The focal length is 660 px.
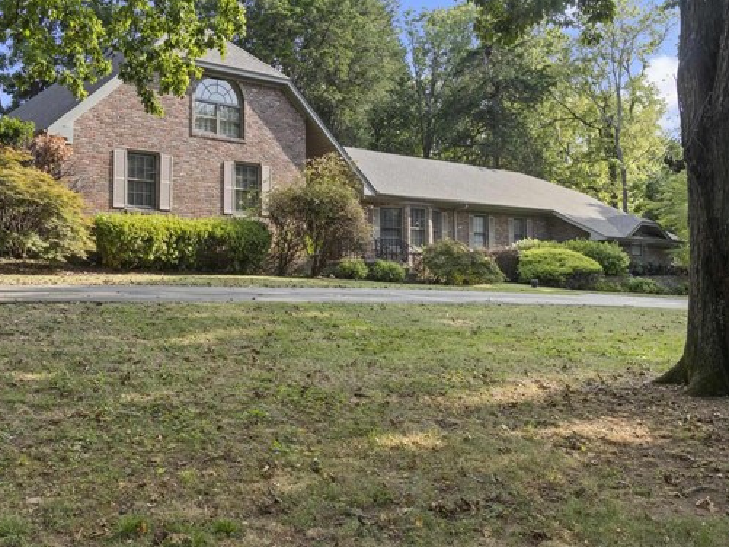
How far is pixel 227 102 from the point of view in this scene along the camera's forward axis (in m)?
21.5

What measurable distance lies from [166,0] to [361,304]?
19.1ft

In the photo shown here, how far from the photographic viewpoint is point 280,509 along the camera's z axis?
11.1ft

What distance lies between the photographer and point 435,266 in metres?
21.7

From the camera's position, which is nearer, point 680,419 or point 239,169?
point 680,419

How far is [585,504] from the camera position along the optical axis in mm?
3567

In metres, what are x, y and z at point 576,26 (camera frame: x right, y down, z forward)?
(3.06, -3.56, 9.47)

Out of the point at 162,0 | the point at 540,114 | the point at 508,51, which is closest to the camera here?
the point at 162,0

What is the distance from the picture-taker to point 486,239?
28442mm

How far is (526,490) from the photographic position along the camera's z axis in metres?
3.72

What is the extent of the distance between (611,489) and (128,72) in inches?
382

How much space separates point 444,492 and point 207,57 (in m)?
19.1

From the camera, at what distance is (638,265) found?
29.3 metres

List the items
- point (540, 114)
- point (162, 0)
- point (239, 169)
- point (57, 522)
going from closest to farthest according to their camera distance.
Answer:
point (57, 522)
point (162, 0)
point (239, 169)
point (540, 114)

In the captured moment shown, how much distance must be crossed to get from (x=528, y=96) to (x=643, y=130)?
928 centimetres

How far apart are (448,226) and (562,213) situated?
20.5 ft

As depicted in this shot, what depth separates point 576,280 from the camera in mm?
24538

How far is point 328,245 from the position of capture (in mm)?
20469

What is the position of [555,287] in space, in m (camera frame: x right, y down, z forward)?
(6.86, 0.49, 23.82)

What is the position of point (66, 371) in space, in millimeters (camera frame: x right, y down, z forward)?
(-2526, 831, 5536)

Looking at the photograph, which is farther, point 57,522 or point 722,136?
point 722,136

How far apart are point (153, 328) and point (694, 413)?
562 cm

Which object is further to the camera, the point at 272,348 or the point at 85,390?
the point at 272,348
